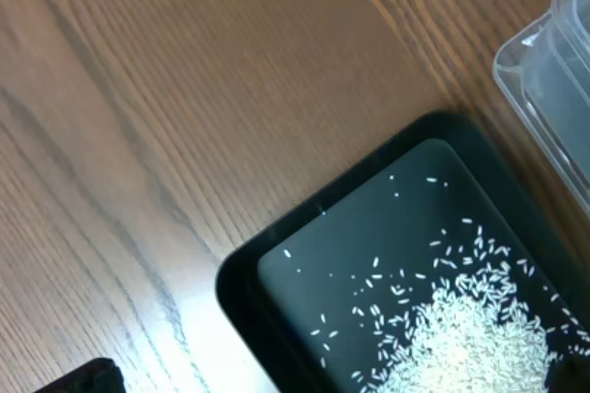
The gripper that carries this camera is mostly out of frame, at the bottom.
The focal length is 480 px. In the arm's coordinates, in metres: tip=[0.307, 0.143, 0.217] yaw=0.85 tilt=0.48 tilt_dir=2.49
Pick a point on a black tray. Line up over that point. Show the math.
Black tray: pixel (376, 215)
Where the gripper would land: (341, 273)
Offset right in the image ~ 0.023 m
Offset up in the image ~ 0.039 m
Image right, in the arm's axes = (cos(yaw), sin(yaw)) = (cos(0.85), sin(0.85)) = (0.660, 0.751)
Image up, in the arm's axes = (-sin(yaw), cos(yaw)) = (-0.751, 0.660)
Move = offset right * image right + offset up * image up = 0.023 * (0.660, 0.751) + 0.039 * (-0.751, 0.660) = (-0.014, 0.043) m
Goal = tip + move = (0.307, 0.143) + (-0.014, 0.043) = (0.293, 0.186) m
Length of the move = sqrt((-0.014)**2 + 0.043**2) = 0.045 m
Lined up before moving (within 0.02 m)? 0.045 >= 0.02, so no
